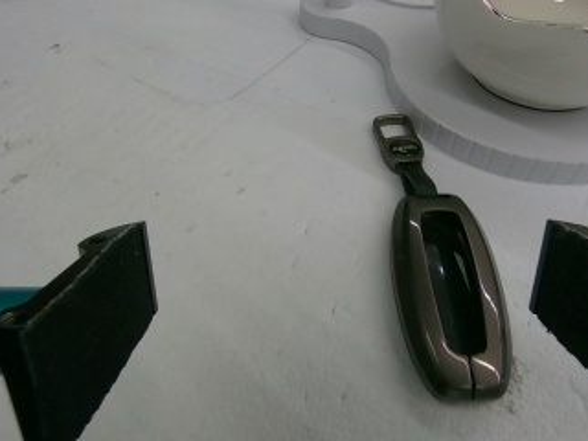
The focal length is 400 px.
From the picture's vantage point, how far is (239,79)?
0.268m

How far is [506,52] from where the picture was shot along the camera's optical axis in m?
0.179

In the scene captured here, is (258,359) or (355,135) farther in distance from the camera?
(355,135)

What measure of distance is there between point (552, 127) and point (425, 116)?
65mm

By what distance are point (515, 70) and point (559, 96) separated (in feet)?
0.081

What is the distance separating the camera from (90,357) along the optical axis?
0.227ft

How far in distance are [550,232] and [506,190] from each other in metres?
0.122

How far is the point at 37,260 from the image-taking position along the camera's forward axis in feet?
0.615

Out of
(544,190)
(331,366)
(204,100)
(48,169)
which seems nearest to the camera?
(331,366)

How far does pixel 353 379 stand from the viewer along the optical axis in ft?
0.483

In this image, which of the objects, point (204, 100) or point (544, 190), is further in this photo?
point (204, 100)

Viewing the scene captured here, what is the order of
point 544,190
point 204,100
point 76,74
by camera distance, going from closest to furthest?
point 544,190, point 204,100, point 76,74

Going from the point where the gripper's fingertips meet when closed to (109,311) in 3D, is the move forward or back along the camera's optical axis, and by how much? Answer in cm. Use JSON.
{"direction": "back", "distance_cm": 3.7}

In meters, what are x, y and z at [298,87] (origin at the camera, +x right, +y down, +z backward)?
(0.003, -0.087, -0.259)

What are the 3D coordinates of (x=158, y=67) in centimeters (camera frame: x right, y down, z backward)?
(-9.5, -10.8, -28.1)

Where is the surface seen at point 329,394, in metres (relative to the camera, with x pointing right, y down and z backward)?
(0.013, 0.063, -0.145)

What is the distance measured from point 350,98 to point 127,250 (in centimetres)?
19.9

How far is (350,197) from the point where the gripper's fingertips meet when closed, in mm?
93

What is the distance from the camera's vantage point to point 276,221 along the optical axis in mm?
194

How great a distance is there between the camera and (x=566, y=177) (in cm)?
19.6

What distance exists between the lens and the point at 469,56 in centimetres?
19.8

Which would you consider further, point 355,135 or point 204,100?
point 204,100

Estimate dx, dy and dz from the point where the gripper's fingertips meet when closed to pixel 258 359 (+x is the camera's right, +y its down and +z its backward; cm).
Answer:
(-2.4, 4.7, -4.2)

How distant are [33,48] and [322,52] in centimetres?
22.3

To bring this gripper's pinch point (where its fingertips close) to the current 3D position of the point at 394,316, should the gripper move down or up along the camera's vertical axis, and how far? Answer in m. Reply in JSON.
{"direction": "down", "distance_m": 0.033}

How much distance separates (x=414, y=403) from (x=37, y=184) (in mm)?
215

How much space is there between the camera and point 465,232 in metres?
0.166
